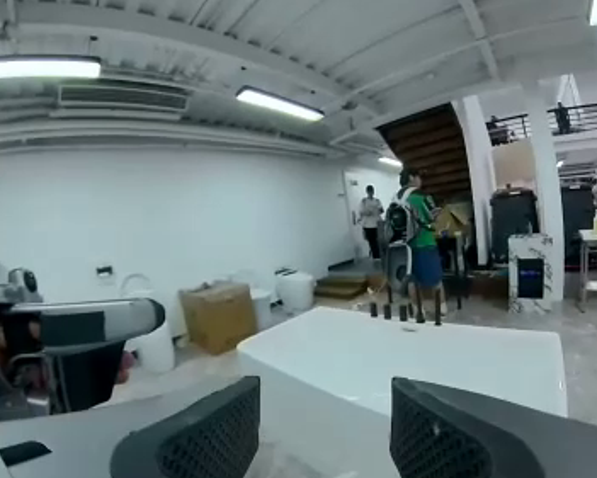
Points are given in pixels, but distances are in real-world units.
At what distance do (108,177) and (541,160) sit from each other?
4.985m

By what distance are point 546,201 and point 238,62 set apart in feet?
11.389

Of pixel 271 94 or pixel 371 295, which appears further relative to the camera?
pixel 371 295

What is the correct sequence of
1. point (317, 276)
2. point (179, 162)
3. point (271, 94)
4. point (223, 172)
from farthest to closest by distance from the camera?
point (317, 276)
point (223, 172)
point (179, 162)
point (271, 94)

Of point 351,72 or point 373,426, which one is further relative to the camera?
point 351,72

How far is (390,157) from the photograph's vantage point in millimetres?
5626

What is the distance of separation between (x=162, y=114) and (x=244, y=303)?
90.09 inches

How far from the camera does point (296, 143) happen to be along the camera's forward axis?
4030mm

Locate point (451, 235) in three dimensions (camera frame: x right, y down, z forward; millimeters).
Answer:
(1866, -59, 2835)

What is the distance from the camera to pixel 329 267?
510.8cm

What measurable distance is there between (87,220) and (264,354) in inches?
105.17

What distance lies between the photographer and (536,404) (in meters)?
0.485

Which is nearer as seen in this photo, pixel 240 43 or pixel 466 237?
pixel 240 43

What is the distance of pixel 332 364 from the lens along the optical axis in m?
1.022

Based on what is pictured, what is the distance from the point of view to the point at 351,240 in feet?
18.685

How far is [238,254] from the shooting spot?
3.749 metres

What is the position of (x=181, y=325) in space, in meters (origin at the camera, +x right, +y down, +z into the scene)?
(-1.514, 1.092, 3.044)

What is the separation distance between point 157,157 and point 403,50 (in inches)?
124.67

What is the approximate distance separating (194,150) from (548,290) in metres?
4.594

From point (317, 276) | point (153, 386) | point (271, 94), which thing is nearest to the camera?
point (153, 386)

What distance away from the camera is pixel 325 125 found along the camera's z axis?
425.8 cm

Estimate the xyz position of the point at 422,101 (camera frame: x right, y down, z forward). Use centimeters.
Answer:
(165.5, -190.1, 305.8)

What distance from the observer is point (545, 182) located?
2.130m
